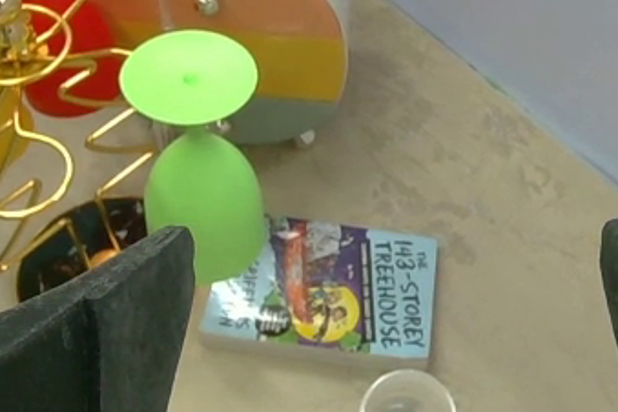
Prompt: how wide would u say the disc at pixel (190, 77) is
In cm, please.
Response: 7.4 cm

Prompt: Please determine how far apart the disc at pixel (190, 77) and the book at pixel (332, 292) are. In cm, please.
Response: 29.6 cm

